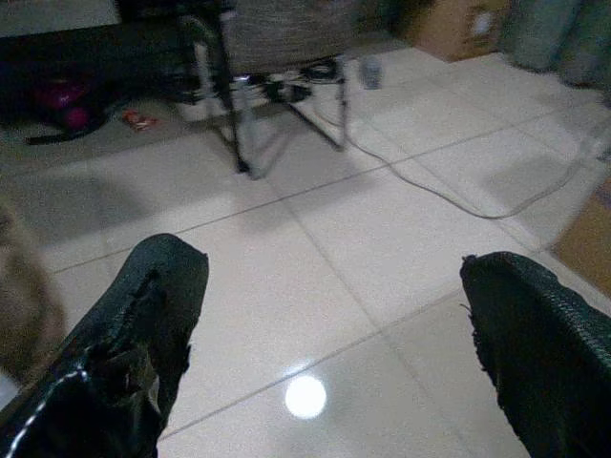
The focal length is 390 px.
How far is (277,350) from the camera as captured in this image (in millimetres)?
885

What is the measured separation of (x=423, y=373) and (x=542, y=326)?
0.864m

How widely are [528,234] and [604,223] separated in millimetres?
226

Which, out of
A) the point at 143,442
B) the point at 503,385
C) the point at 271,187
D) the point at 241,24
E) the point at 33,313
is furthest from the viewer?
the point at 271,187

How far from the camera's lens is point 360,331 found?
918mm

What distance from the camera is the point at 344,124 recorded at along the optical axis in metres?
1.373

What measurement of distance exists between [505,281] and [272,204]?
1154 mm

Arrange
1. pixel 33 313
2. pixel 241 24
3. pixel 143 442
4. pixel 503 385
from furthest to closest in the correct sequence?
pixel 241 24
pixel 33 313
pixel 503 385
pixel 143 442

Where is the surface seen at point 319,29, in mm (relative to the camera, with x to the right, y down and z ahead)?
(41, -540, 1052)

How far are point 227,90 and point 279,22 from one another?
0.255 m

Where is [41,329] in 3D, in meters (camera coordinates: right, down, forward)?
(-0.515, 0.203, 0.755)

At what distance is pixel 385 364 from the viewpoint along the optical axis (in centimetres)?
86.2

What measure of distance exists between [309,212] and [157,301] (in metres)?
1.132

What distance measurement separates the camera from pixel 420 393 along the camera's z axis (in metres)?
0.820

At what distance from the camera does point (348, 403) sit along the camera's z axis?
0.805 metres

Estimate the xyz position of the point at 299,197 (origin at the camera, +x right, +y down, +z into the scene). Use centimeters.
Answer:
(-1.7, -9.3, 125.0)

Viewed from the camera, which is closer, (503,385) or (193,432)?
(503,385)

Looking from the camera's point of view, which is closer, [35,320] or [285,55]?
[35,320]

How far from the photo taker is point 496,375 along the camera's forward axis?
0.091 m

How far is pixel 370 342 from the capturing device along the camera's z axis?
899 millimetres

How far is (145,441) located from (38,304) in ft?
2.812

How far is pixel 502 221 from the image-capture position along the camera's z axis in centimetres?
116.4

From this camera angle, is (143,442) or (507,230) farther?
(507,230)
